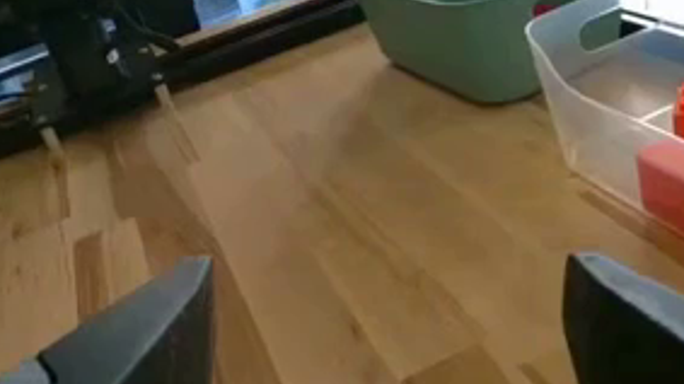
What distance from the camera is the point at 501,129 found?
509 mm

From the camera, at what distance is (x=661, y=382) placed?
0.082 meters

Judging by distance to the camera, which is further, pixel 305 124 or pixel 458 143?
pixel 305 124

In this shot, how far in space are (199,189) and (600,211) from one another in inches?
10.60

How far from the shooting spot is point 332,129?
0.576m

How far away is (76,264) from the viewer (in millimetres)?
498

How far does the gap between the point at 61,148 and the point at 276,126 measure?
0.682 feet

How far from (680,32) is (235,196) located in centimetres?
30.7

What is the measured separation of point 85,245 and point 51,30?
255mm

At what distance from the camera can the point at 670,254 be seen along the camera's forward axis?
36.1 centimetres

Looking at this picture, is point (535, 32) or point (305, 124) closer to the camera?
point (535, 32)

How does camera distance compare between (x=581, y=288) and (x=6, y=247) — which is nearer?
(x=581, y=288)

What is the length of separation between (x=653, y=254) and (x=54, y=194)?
43.9cm

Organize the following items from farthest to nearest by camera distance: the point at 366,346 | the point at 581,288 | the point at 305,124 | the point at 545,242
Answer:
1. the point at 305,124
2. the point at 545,242
3. the point at 366,346
4. the point at 581,288

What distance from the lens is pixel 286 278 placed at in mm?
424

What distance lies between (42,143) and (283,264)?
1.253 feet

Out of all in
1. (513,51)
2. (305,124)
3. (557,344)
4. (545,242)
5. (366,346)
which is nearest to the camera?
(557,344)

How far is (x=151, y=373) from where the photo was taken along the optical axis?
77 mm

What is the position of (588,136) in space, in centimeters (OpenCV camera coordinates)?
(12.7, -2.9, 40.9)

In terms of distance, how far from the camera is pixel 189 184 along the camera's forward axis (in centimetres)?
55.5

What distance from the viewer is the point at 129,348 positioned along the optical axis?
0.251ft

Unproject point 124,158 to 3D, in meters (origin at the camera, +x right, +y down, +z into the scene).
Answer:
(-0.177, -0.028, 0.633)

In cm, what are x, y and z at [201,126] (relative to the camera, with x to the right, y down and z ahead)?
(-11.6, -5.5, 64.7)
